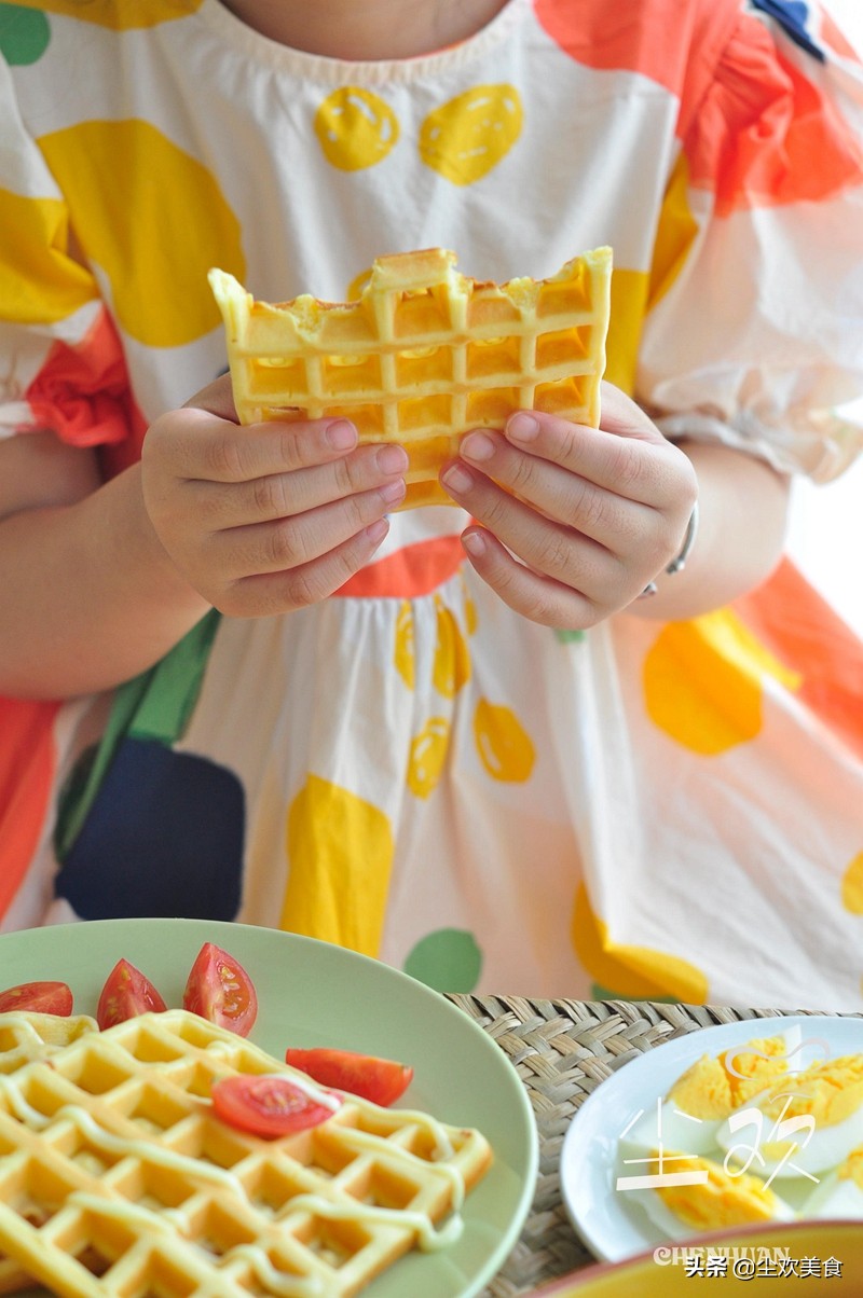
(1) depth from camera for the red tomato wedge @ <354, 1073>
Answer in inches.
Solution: About 22.7 inches.
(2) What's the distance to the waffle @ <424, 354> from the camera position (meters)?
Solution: Around 0.625 meters.
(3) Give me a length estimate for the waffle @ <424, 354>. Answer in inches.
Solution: I'd guess 4.5 inches.
